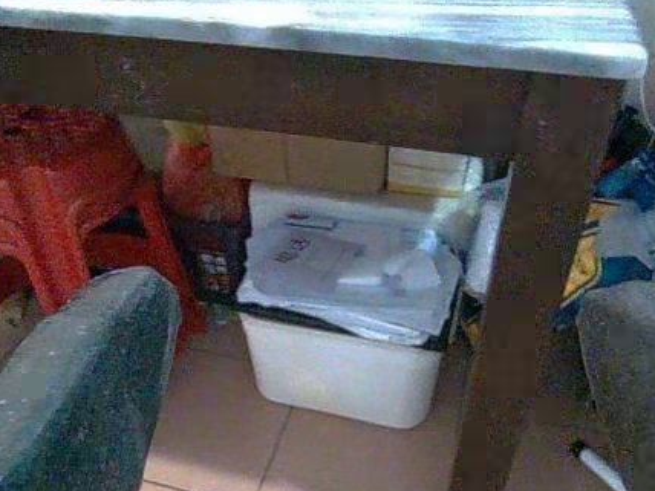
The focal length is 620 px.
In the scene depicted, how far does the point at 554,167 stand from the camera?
1.486 ft

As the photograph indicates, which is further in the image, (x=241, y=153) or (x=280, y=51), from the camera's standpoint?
(x=241, y=153)

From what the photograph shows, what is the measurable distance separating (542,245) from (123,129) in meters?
0.644

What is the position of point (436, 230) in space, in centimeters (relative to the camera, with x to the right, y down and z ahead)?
(17.5, -2.4, 98.7)

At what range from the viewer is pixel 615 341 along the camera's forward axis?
0.296 ft

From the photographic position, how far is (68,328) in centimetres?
7.6

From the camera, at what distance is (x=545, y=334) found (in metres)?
0.549

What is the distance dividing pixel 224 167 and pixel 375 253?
1.053ft

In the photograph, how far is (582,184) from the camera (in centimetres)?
45.4

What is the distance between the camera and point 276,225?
39.92 inches

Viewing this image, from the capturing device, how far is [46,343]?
73mm

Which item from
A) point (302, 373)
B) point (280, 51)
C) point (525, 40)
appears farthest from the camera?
point (302, 373)

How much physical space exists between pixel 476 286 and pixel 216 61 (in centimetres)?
57.4

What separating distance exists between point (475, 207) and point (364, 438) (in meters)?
0.408

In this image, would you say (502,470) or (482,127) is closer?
(482,127)

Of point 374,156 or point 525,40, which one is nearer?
point 525,40

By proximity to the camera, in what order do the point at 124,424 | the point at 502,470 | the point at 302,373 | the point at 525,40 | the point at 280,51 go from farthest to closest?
1. the point at 302,373
2. the point at 502,470
3. the point at 280,51
4. the point at 525,40
5. the point at 124,424

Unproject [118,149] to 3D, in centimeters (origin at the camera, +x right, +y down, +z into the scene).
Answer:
(-29.3, -13.5, 88.8)

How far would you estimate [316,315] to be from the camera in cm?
87.8

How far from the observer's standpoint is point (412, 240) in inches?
37.99

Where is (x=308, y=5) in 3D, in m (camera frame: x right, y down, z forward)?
(-0.013, -0.174, 0.459)

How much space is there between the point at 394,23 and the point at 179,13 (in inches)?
5.95

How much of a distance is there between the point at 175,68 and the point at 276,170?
57.0cm
